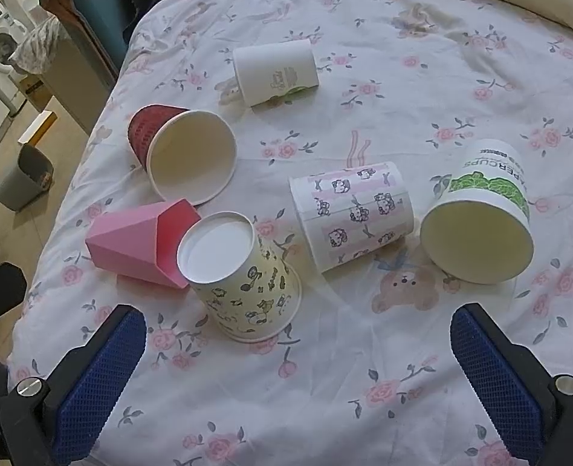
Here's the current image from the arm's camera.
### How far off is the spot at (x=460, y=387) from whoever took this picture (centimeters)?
18.5 centimeters

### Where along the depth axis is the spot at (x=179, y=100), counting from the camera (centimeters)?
44.4 centimeters

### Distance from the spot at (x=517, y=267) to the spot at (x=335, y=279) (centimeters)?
12.5 centimeters

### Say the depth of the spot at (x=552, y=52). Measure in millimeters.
291 millimeters

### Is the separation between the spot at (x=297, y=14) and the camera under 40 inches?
Yes

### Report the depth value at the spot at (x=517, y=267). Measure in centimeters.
19.7 centimeters

